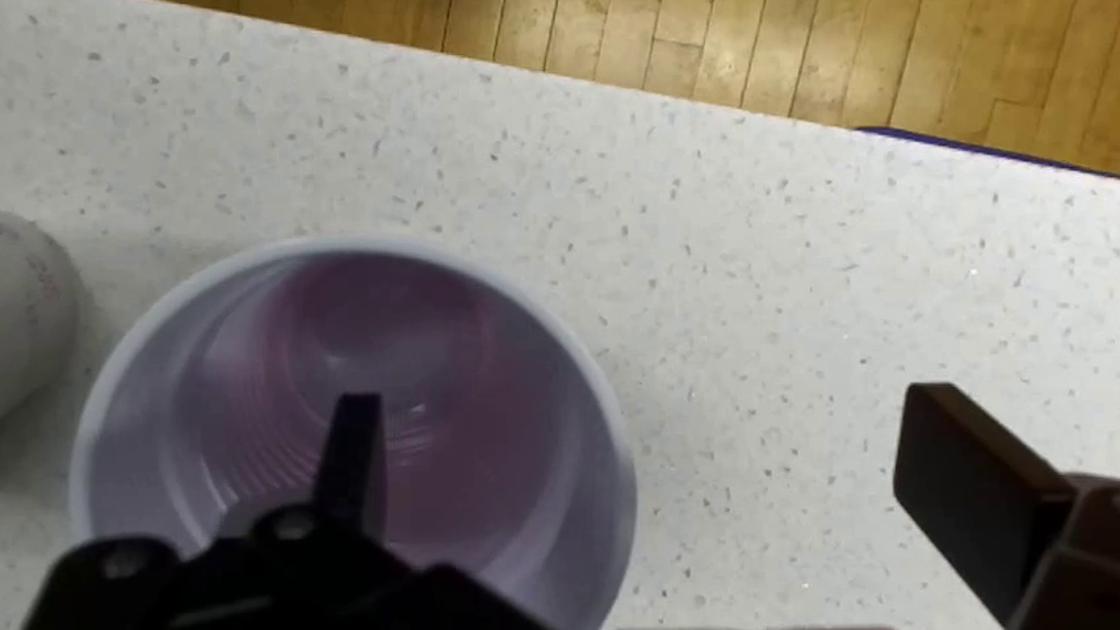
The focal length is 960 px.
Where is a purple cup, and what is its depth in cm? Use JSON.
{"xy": [322, 318], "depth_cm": 27.2}
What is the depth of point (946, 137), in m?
1.118
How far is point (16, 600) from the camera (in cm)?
29.3
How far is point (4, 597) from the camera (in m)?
0.293
